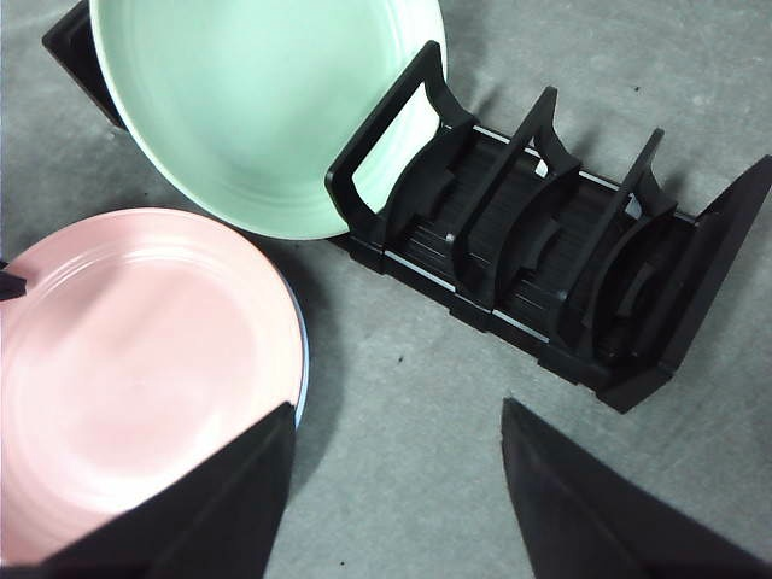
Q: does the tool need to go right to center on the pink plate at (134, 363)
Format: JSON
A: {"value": false}
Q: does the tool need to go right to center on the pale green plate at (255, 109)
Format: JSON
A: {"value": false}
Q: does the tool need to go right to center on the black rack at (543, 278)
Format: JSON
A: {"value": true}
